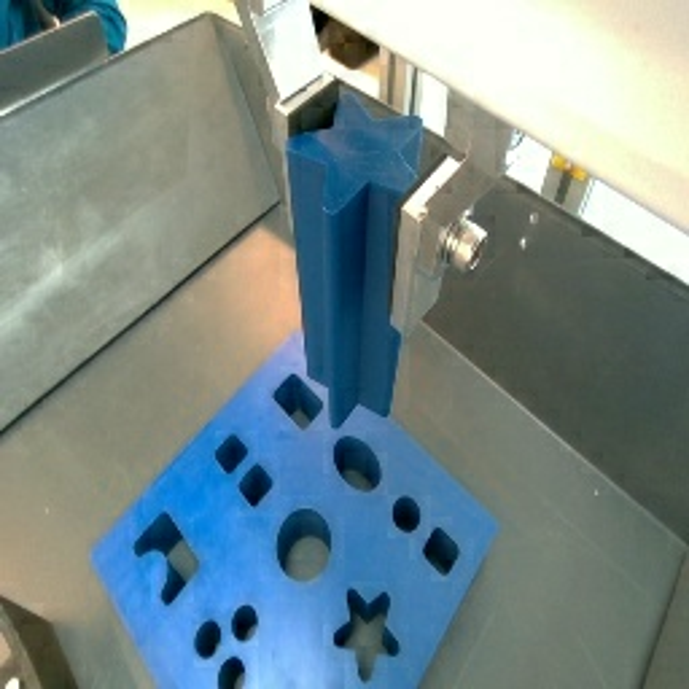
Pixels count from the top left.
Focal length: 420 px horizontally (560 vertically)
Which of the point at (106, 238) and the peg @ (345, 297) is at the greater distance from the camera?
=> the point at (106, 238)
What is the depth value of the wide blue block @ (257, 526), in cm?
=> 33.1 centimeters
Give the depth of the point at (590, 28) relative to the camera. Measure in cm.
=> 6.4 centimeters
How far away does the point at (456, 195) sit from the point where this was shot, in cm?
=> 10.7 centimeters
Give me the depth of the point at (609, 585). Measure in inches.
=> 13.8 inches
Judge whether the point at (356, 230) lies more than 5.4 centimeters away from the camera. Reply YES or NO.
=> YES
